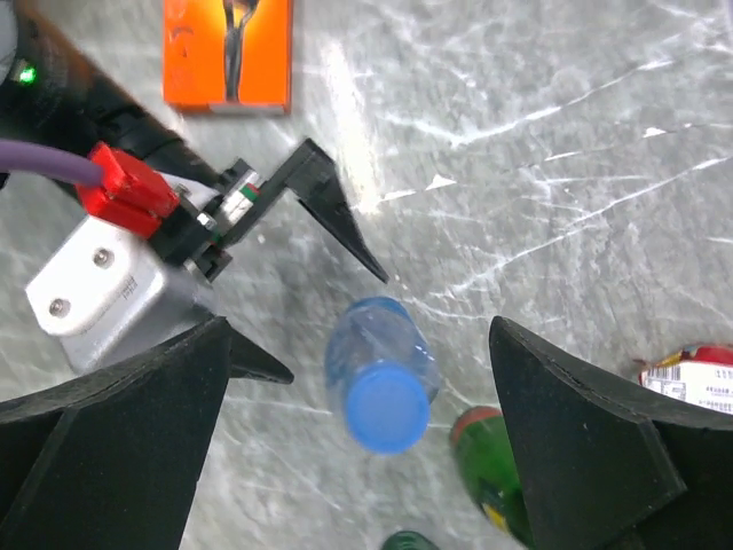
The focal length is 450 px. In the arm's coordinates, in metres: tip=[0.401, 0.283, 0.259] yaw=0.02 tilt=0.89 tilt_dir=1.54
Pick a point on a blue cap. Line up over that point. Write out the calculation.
Blue cap: pixel (388, 409)
Going straight down, the gripper lands at: (357, 297)
Error right in the image: about 0.011 m
Error up in the image: about -0.031 m
Image right, in the arm's axes = (cos(yaw), sin(yaw)) = (cos(0.02), sin(0.02)) = (1.000, 0.020)
Image up, in the arm's axes = (-sin(yaw), cos(yaw)) = (-0.020, 1.000)
Move = error right * image right + error up * image up = 0.011 * (1.000, 0.020) + (-0.031) * (-0.020, 1.000) = (0.012, -0.031) m
Target = tip + move = (0.401, 0.283) + (0.012, -0.031) = (0.413, 0.252) m
Length of the move = sqrt(0.012^2 + (-0.031)^2) = 0.033 m
Lined up before moving (within 0.02 m)? 0.033 >= 0.02, so no
